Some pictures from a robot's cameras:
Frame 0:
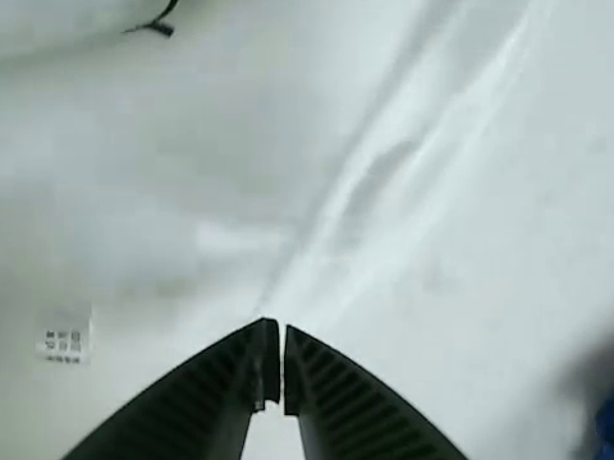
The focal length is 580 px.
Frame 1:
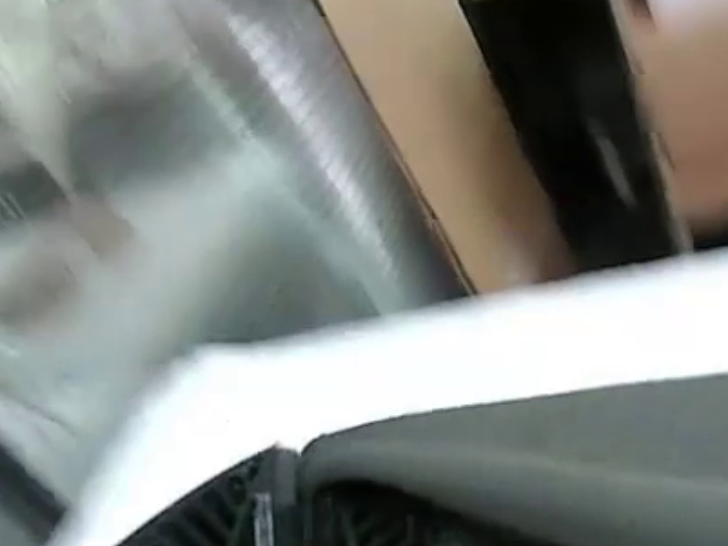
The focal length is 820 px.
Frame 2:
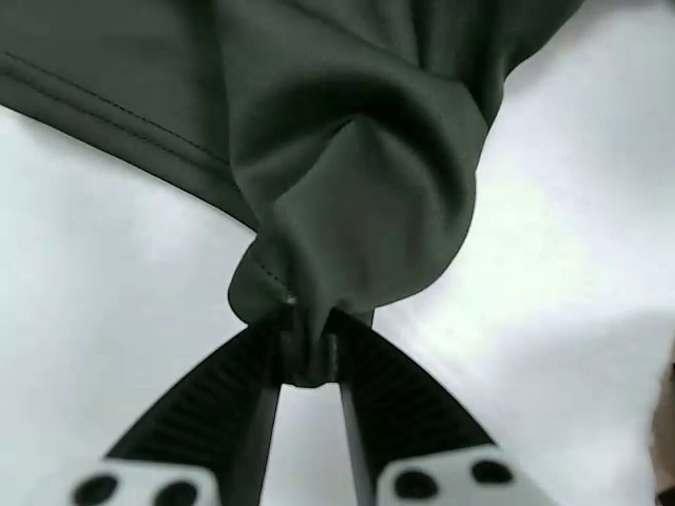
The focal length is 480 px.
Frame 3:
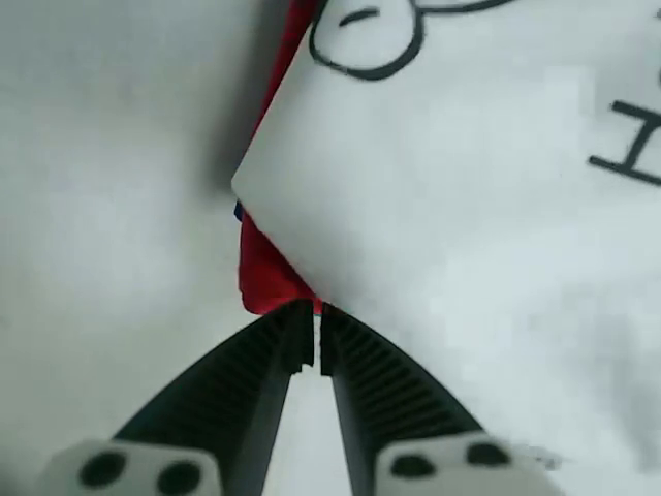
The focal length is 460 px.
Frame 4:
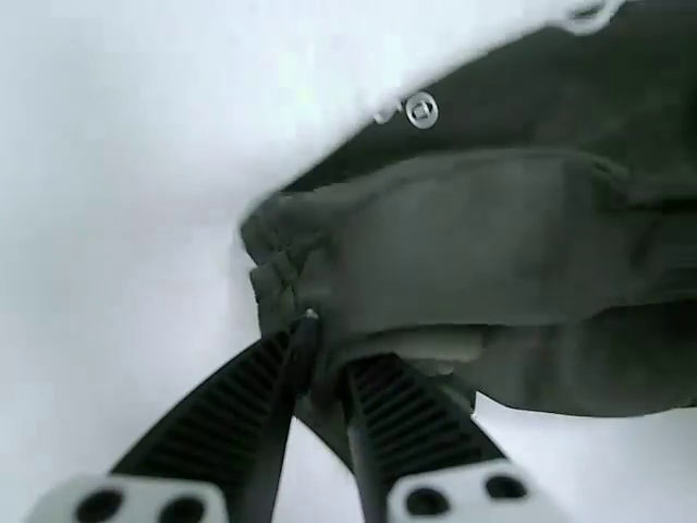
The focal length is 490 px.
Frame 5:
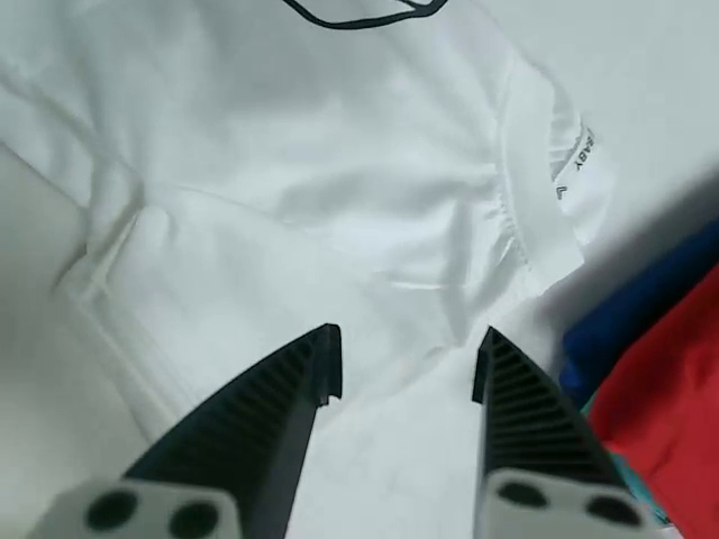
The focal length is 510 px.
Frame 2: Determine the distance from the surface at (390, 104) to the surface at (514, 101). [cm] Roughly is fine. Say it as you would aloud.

Four centimetres.

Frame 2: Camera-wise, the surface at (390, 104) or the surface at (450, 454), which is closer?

The surface at (450, 454).

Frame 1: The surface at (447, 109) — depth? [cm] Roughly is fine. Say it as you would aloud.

One hundred seventy-seven centimetres.

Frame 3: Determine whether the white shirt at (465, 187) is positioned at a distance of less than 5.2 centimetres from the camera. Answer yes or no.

No.

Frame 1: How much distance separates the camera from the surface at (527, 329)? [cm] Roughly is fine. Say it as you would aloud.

Fifty-five centimetres.

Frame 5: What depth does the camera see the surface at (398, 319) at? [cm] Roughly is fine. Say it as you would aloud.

Twenty-two centimetres.

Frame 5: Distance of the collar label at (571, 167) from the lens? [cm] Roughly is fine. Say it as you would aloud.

Twenty-two centimetres.

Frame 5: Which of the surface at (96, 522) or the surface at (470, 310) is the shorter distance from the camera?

The surface at (96, 522).

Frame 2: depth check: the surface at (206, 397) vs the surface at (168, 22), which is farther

The surface at (168, 22).

